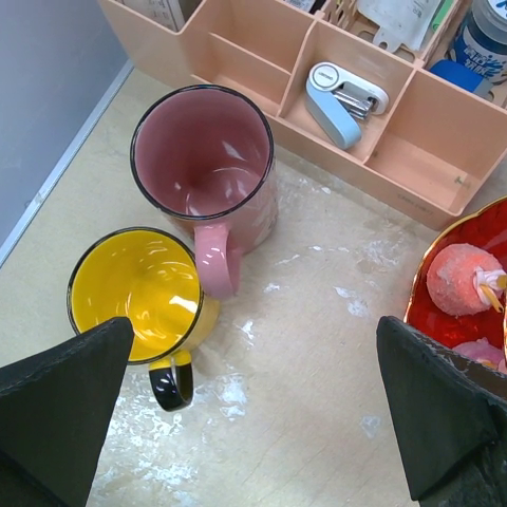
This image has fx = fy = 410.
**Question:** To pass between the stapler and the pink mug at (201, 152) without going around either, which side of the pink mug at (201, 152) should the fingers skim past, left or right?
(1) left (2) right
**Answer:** 2

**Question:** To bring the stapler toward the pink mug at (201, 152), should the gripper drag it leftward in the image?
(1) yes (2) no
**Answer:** 1

